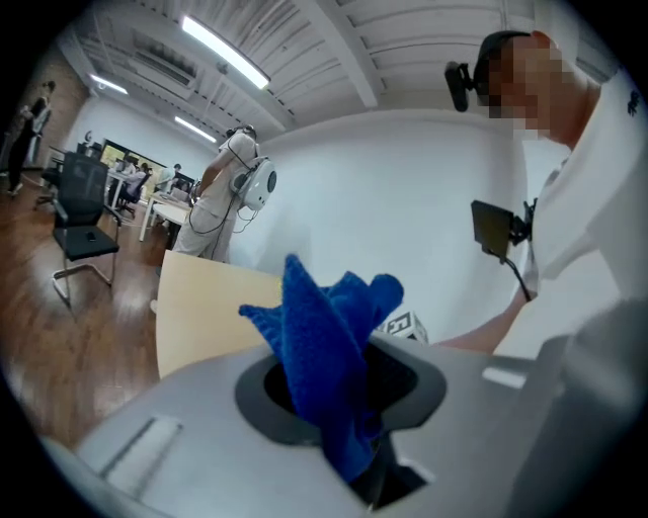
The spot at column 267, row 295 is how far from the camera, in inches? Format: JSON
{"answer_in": 29.4}

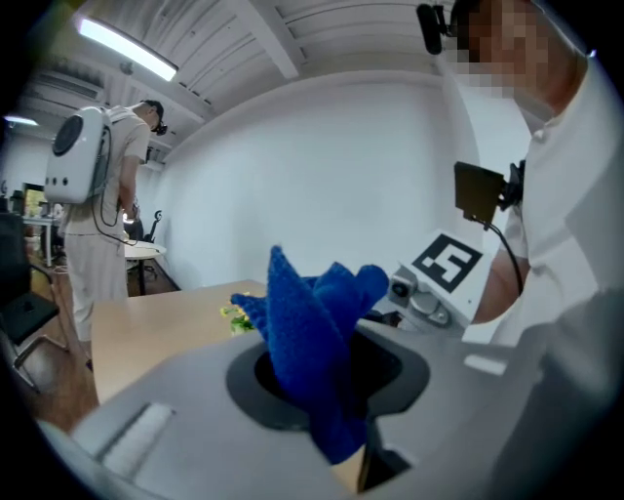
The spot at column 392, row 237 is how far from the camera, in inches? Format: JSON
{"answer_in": 29.0}

